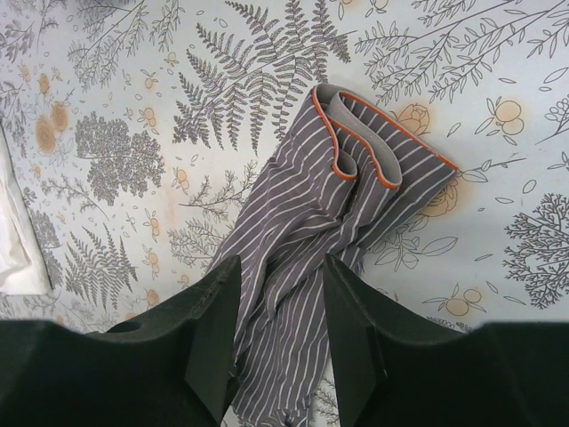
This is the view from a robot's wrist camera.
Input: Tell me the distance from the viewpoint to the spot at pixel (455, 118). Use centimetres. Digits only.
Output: 17.6
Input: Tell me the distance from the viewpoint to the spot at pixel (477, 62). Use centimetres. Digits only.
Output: 16.6
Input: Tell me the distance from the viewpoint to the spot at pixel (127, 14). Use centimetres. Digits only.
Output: 27.8
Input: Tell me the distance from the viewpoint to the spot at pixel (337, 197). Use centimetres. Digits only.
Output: 17.3
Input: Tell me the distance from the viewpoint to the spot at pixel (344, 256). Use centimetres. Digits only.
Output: 19.3
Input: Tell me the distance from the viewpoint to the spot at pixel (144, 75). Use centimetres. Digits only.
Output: 28.3
